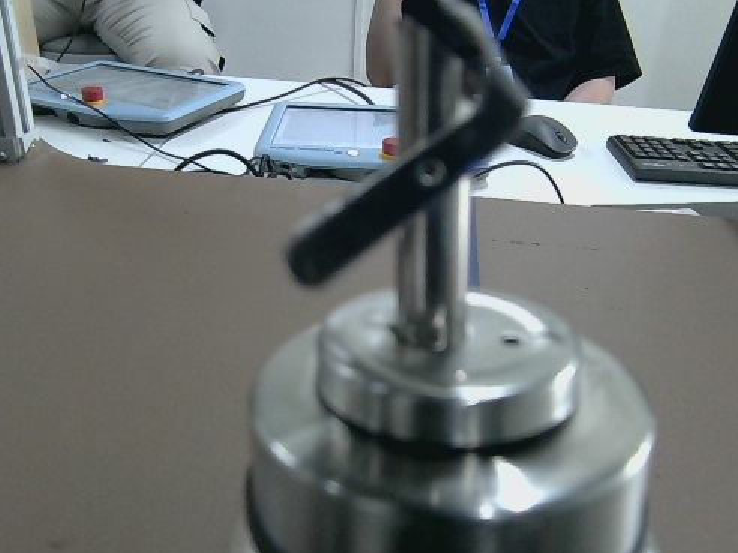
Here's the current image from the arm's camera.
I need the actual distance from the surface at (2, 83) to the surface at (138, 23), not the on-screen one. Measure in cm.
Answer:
93.9
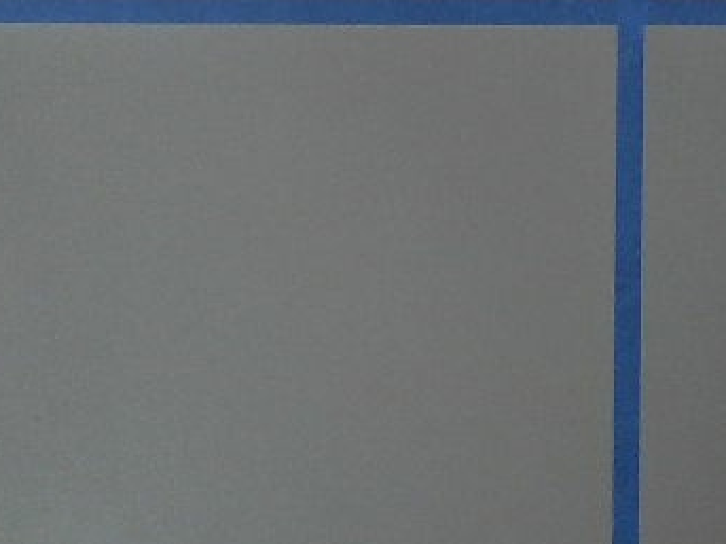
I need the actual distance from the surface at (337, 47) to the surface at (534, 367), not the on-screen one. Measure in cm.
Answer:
14.0
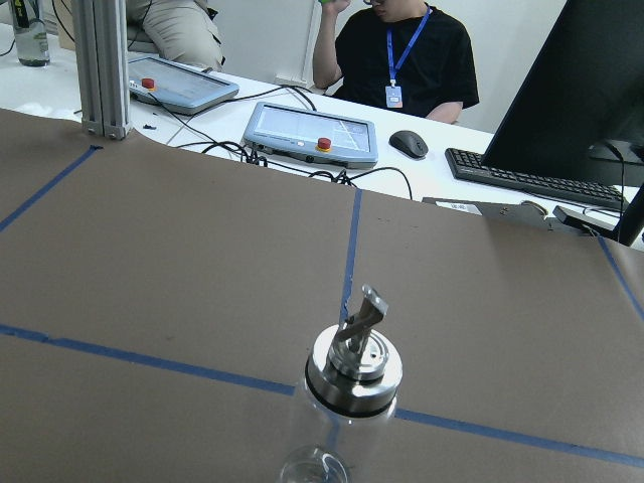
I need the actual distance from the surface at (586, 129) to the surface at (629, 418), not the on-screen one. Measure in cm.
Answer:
50.7
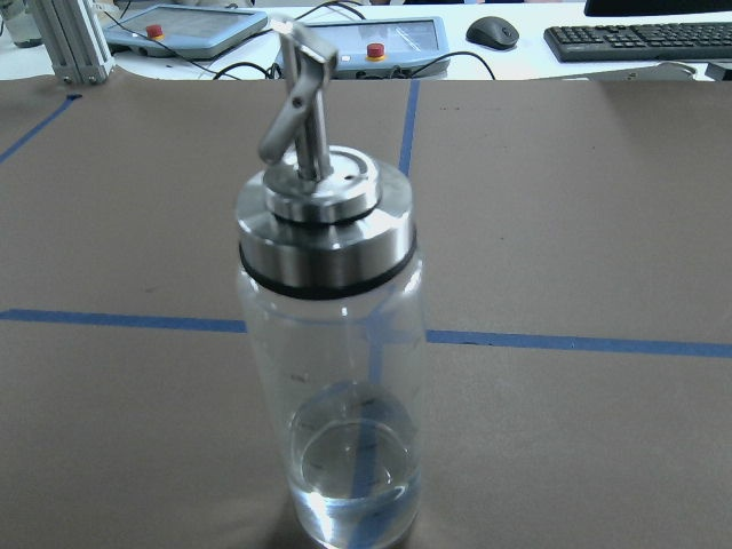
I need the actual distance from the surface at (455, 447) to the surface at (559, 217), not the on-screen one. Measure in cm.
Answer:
22.2
